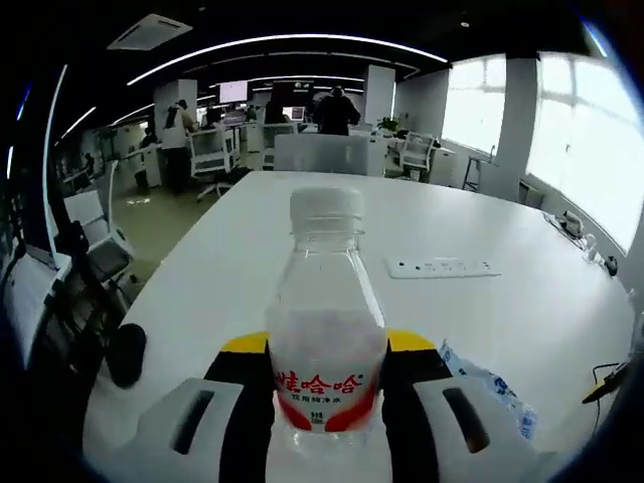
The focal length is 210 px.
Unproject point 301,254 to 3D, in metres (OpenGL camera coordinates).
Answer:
(-0.010, -0.006, -0.080)

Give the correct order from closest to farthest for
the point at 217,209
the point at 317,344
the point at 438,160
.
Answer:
the point at 317,344 < the point at 217,209 < the point at 438,160

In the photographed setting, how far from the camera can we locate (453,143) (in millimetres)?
3169

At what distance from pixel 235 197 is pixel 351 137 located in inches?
23.18

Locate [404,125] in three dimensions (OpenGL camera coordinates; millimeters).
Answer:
(2120, 3191, -5086)

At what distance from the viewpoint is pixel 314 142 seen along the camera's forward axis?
874 mm

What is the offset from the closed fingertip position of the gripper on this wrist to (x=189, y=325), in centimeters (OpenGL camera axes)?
(-19.2, -7.1, -11.0)

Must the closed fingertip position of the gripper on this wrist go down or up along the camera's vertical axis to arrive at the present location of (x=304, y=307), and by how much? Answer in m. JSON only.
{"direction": "up", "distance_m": 0.026}

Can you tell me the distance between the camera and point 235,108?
2.667 m

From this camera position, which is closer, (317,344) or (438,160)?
(317,344)

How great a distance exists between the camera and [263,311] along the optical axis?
0.279 meters

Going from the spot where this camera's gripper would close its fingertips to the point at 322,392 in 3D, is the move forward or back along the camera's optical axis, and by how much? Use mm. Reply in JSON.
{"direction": "back", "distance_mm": 54}

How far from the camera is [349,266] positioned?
0.260 feet

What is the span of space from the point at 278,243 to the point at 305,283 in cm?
35.5

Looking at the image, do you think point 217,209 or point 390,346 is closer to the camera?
point 390,346

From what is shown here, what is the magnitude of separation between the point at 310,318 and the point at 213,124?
2.830 meters

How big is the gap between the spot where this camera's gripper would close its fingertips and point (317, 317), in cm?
5.7

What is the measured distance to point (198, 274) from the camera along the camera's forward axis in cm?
32.3

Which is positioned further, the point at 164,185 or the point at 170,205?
the point at 164,185

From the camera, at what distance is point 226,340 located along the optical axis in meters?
0.229

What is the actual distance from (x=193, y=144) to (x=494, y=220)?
2766 millimetres

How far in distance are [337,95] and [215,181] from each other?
1896mm

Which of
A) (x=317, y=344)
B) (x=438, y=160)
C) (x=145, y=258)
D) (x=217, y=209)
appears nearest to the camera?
(x=317, y=344)

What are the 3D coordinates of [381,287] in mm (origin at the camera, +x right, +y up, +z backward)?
(87, -78, -334)

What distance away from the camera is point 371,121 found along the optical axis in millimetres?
4827

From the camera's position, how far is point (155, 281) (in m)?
0.287

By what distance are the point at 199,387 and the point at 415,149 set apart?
11.071 ft
